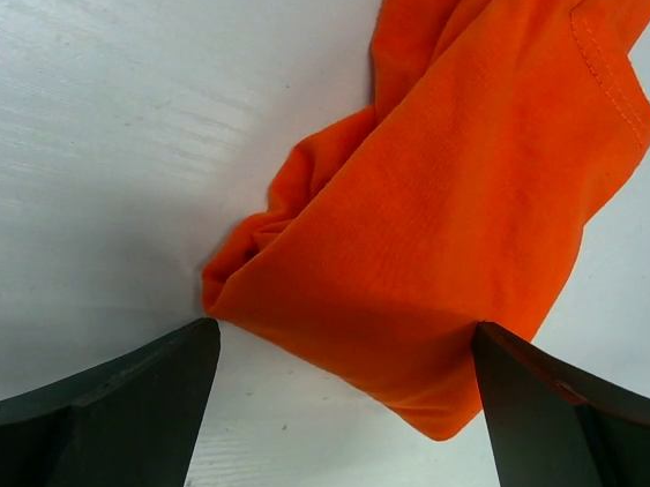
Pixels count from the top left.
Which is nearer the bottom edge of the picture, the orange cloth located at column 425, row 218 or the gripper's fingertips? The gripper's fingertips are nearer the bottom of the picture than the orange cloth located at column 425, row 218.
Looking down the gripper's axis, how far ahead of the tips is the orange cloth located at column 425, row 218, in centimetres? Estimated 1.2 centimetres.
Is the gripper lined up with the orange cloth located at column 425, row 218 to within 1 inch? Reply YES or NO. NO
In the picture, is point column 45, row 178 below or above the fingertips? Point column 45, row 178 appears above the fingertips in the picture.
